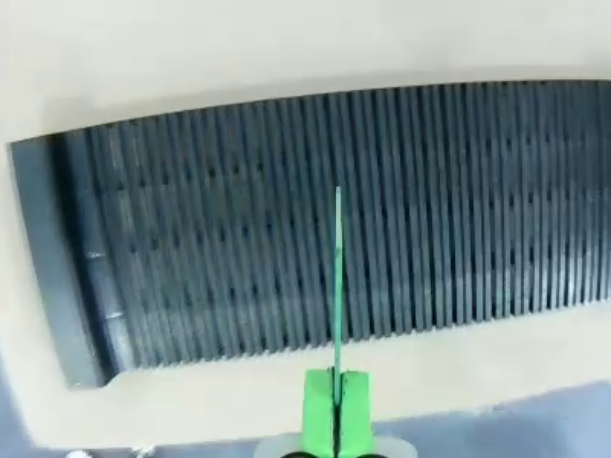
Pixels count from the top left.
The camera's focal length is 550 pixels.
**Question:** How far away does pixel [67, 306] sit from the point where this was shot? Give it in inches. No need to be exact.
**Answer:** Pixel [67, 306] sits about 14 inches away.

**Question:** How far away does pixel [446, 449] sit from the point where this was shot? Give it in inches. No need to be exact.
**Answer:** Pixel [446, 449] sits about 60 inches away.

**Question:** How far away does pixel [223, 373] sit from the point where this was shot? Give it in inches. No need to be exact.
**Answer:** Pixel [223, 373] sits about 16 inches away.

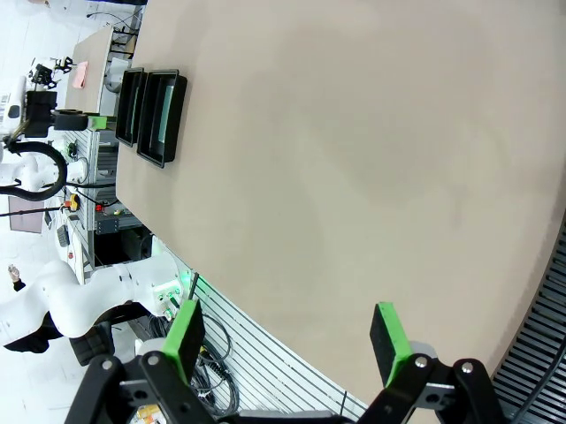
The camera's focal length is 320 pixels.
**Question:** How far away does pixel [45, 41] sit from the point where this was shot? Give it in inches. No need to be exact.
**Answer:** Pixel [45, 41] sits about 81 inches away.

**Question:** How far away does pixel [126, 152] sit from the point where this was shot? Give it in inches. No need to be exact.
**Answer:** Pixel [126, 152] sits about 30 inches away.

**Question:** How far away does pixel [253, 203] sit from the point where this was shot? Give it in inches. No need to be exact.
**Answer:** Pixel [253, 203] sits about 18 inches away.

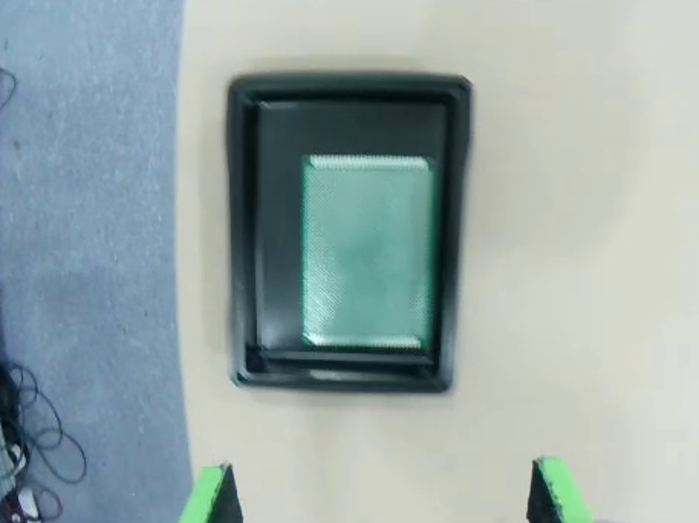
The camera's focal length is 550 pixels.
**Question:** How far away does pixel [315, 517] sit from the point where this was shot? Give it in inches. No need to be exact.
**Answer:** Pixel [315, 517] sits about 15 inches away.

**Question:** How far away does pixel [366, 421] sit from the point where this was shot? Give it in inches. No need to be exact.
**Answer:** Pixel [366, 421] sits about 14 inches away.

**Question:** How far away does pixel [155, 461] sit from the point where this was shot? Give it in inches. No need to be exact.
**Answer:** Pixel [155, 461] sits about 54 inches away.

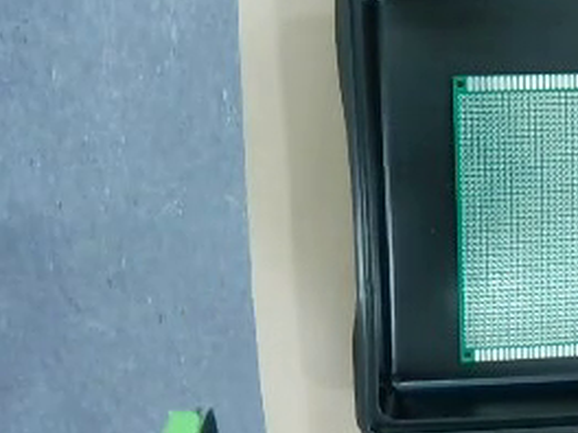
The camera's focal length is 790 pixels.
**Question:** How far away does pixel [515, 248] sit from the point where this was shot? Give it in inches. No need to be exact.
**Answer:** Pixel [515, 248] sits about 12 inches away.

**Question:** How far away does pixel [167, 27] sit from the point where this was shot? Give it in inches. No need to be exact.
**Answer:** Pixel [167, 27] sits about 48 inches away.

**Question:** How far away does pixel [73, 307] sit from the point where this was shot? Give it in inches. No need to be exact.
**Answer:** Pixel [73, 307] sits about 53 inches away.

